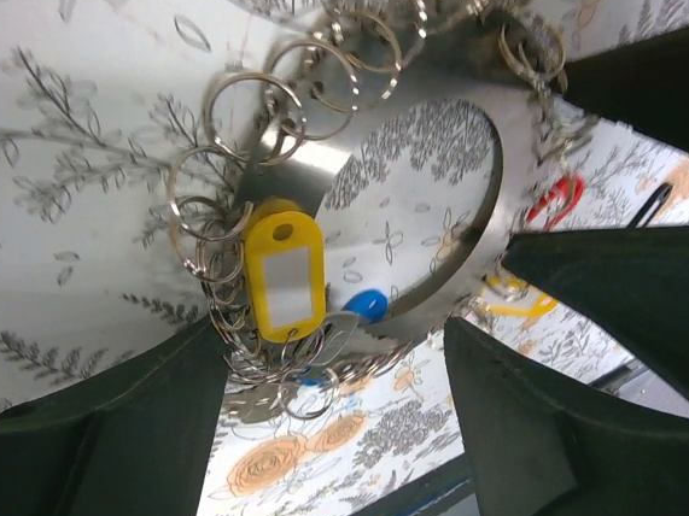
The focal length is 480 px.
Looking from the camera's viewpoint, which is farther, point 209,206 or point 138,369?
point 209,206

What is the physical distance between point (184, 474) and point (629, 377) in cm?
63.9

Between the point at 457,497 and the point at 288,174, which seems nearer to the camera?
the point at 288,174

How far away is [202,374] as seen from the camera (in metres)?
0.119

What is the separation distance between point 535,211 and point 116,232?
17.7 centimetres

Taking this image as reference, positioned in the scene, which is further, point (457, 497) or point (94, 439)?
point (457, 497)

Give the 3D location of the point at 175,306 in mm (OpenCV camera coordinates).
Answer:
(-49, 14, 136)

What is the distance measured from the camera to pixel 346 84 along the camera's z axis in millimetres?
123

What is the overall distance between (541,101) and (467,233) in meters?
0.057

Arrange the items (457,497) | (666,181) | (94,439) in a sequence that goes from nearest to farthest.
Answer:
(94,439)
(666,181)
(457,497)

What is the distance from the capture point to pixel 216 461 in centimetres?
19.4

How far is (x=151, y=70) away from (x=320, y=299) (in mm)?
80

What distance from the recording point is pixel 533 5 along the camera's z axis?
0.146 m

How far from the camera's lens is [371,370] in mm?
210

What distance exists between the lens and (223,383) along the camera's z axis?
140 millimetres

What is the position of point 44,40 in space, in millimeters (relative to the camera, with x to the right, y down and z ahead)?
(-54, -39, 85)

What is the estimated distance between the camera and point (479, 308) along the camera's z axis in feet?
0.800

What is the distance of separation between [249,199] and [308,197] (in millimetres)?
18

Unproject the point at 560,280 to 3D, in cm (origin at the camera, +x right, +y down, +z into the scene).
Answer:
(5.4, 0.6, 11.8)

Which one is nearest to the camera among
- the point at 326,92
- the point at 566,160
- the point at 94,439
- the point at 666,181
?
the point at 94,439

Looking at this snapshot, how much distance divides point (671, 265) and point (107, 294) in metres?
0.133

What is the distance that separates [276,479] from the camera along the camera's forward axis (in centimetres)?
23.3

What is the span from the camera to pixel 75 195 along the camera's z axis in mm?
103
